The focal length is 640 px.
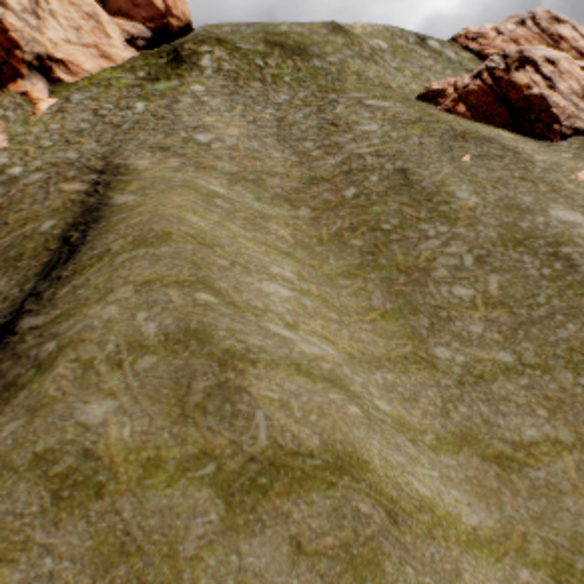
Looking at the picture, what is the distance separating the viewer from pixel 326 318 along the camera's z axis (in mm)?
21873

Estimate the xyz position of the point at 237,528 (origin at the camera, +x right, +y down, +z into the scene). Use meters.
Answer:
(-0.87, 4.42, 13.57)

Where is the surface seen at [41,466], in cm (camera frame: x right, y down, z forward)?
(-475, 329, 1461)

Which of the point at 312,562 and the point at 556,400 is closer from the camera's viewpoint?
the point at 312,562

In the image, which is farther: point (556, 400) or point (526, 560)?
point (556, 400)

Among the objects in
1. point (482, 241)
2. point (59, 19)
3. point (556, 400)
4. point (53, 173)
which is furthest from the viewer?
point (59, 19)

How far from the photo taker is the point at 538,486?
53.1 feet

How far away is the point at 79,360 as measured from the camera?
17.2 metres

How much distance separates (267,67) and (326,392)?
38754 millimetres

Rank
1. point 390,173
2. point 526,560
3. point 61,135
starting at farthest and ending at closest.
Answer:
point 61,135 > point 390,173 > point 526,560

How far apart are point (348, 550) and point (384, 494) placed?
1.59 m

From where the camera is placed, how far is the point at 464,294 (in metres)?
23.7

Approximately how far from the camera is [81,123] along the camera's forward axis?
4315 cm

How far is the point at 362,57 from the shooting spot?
53.1m

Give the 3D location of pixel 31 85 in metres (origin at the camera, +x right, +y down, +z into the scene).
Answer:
(-17.69, -14.70, 47.28)

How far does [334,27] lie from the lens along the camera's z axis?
57107 mm

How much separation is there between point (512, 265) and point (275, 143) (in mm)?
19475

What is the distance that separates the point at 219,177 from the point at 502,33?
42.7m

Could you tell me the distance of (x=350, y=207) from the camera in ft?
101

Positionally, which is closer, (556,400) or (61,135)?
(556,400)

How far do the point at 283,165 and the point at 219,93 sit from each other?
13247 millimetres

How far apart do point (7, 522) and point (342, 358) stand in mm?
8980

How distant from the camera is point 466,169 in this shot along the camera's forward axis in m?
32.6
